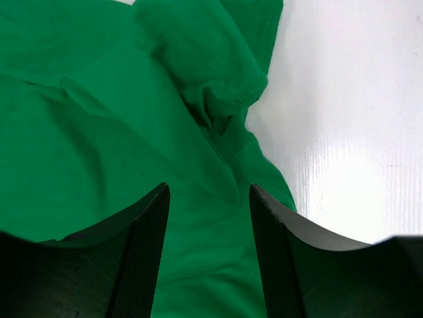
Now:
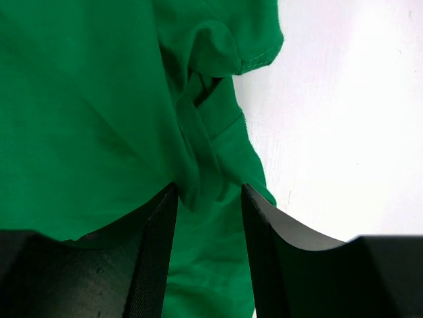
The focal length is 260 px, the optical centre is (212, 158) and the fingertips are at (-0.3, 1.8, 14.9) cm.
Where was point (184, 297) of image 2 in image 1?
[234, 285]
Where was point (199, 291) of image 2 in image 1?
[247, 281]
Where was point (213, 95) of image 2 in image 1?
[228, 127]
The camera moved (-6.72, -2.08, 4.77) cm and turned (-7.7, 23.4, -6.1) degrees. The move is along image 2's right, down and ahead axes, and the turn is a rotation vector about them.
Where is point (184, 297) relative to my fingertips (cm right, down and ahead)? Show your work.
Match in image 1: (234, 285)
Lens distortion: small
With the camera's turn undone = (234, 285) rotated by (7.7, -23.4, 6.1) degrees = (114, 246)
Disparity in x = 114 − 184 = -70 px
Pixels from centre = 114 − 212 = -98 px
Depth = (focal length × move right − pixels from centre × move ahead) / disparity = (260 × (-6.72) − (-98) × 4.77) / (-70) = (-1747.2 − (-467.46)) / (-70) = -1279.74 / (-70) = 18.3 cm
Right of the camera = (x − centre x) × depth / focal length = (184 − 212) × 18.3 / 260 = -2.0 cm
Down from the camera = (y − centre y) × depth / focal length = (297 − 158) × 18.3 / 260 = 9.8 cm
Offset = (right, down, depth) − fingertips = (-2.0, 9.8, 18.3) − (-0.3, 1.8, 14.9) = (-1.7, 8.0, 3.4) cm
Would the fingertips close on that exact spot? no
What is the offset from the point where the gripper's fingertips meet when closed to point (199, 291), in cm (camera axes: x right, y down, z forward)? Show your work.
Match in image 1: (247, 281)
Lens distortion: small
With the camera's turn undone = (247, 281) rotated by (7.7, -23.4, 6.1) degrees = (128, 241)
Disparity in x = 128 − 199 = -71 px
Pixels from centre = 128 − 212 = -84 px
Depth = (focal length × move right − pixels from centre × move ahead) / disparity = (260 × (-6.72) − (-84) × 4.77) / (-71) = (-1747.2 − (-400.68)) / (-71) = -1346.52 / (-71) = 19.0 cm
Right of the camera = (x − centre x) × depth / focal length = (199 − 212) × 19.0 / 260 = -0.9 cm
Down from the camera = (y − centre y) × depth / focal length = (291 − 158) × 19.0 / 260 = 9.7 cm
Offset = (right, down, depth) − fingertips = (-0.9, 9.7, 19.0) − (-0.3, 1.8, 14.9) = (-0.6, 7.9, 4.1) cm
Would the fingertips close on that exact spot? no
